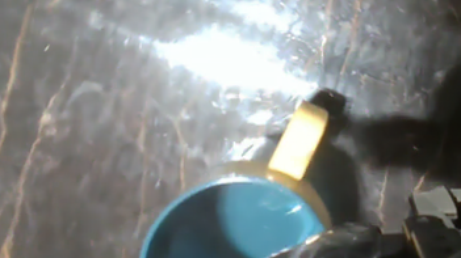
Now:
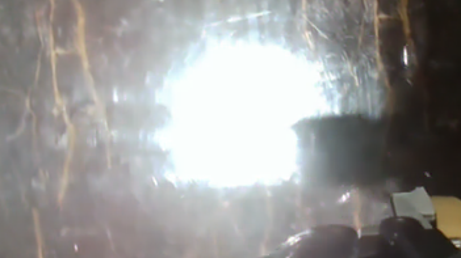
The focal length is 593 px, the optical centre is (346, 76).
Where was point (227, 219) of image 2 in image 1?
[170, 74]
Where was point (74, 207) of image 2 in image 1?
[62, 15]
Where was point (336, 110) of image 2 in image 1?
[284, 29]
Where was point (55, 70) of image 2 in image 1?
out of view
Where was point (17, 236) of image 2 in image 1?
[11, 18]
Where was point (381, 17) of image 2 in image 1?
out of view
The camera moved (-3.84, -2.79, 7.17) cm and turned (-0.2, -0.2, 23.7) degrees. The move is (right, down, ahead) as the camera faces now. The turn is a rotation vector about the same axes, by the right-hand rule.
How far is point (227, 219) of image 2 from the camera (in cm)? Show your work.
In image 1: (170, 74)
Lens distortion: small
Without the rotation = (170, 74) rotated by (0.2, 0.2, -23.7) degrees = (186, 142)
Parallax in y = 142 − 219 = -77 px
Pixels from centre = 142 − 76 = 66 px
Depth = (focal length × move down − pixels from centre × move ahead) ÷ parallax = (593 × (-2.79) − 66 × 7.17) ÷ (-77) = (-1654.47 − 473.22) ÷ (-77) = -2127.69 ÷ (-77) = 27.6 cm
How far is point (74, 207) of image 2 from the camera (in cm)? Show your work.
In image 1: (62, 15)
Lens distortion: small
Without the rotation = (62, 15) rotated by (0.2, 0.2, -23.7) degrees = (63, 132)
Parallax in y = 132 − 207 = -75 px
Pixels from centre = 132 − 76 = 56 px
Depth = (focal length × move down − pixels from centre × move ahead) ÷ parallax = (593 × (-2.79) − 56 × 7.17) ÷ (-75) = (-1654.47 − 401.52) ÷ (-75) = -2055.99 ÷ (-75) = 27.4 cm
